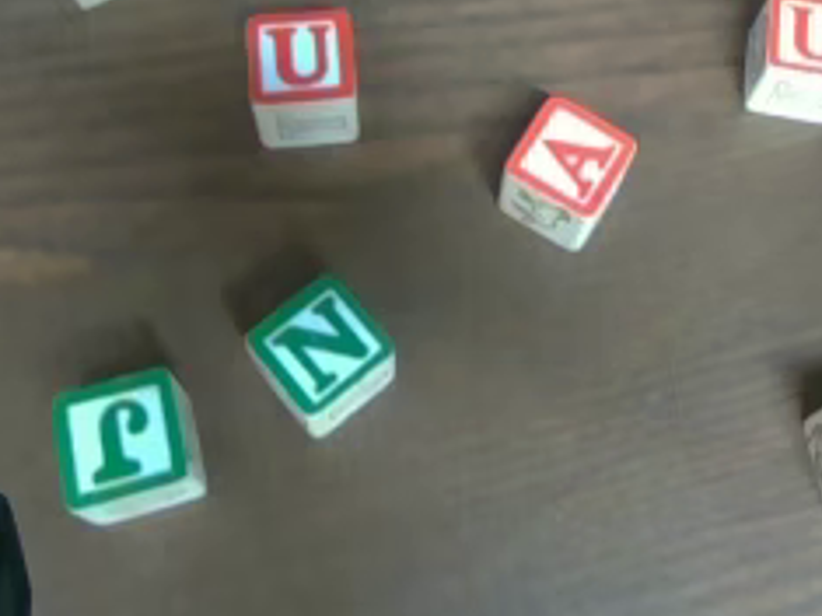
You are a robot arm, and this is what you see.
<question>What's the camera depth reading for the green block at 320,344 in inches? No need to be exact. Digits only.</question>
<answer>12</answer>
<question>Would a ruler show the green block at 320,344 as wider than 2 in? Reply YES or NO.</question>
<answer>NO</answer>
